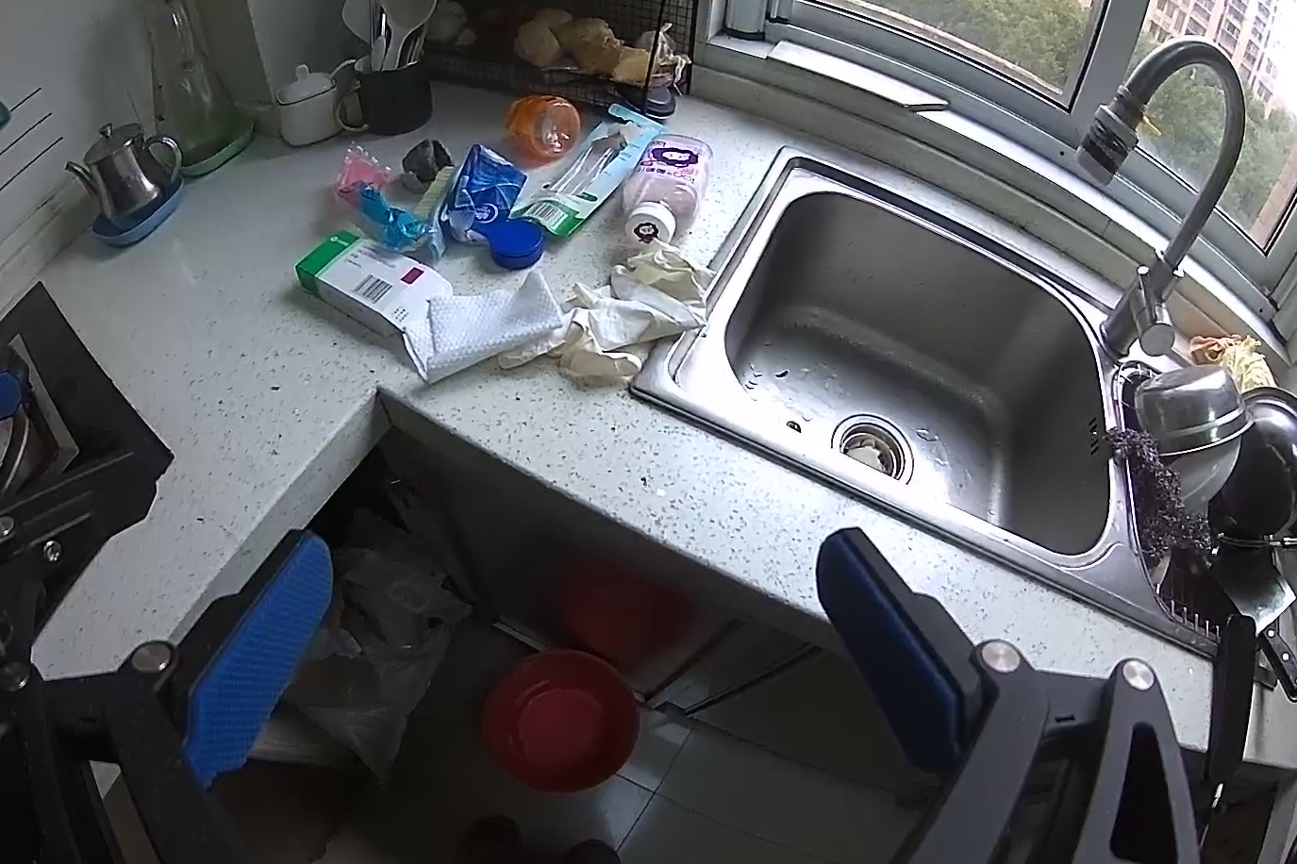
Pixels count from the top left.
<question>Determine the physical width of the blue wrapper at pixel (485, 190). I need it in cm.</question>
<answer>Roughly 5.2 cm.</answer>
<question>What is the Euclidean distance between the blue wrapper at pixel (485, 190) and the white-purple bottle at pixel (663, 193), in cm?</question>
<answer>Roughly 14.7 cm in a straight line.</answer>
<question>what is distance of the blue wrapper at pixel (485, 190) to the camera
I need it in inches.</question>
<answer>The blue wrapper at pixel (485, 190) sits about 18.1 in away.</answer>
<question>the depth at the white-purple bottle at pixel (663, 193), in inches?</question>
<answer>The white-purple bottle at pixel (663, 193) sits about 17.6 in away.</answer>
